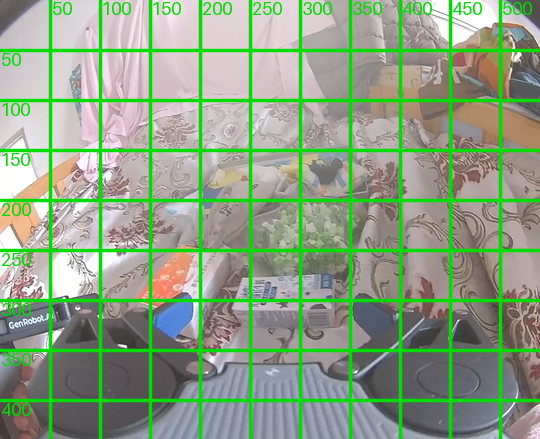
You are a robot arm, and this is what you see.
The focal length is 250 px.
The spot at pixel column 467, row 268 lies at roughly 242 mm from the camera.
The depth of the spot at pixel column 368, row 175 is 432 mm.
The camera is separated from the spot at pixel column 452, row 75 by 355 mm.
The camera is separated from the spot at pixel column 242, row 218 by 387 mm.
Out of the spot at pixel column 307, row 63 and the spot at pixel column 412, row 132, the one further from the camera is the spot at pixel column 307, row 63.
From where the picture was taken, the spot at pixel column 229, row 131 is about 734 mm away.
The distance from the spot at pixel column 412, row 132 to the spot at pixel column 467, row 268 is 343 mm.
